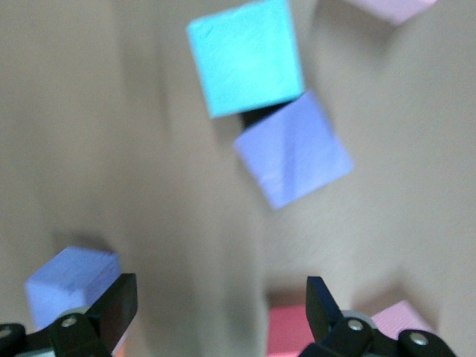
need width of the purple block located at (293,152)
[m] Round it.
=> 0.06 m
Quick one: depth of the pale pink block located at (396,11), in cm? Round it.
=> 19 cm
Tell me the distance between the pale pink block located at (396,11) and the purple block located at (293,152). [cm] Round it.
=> 12 cm
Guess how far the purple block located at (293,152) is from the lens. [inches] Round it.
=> 8 in
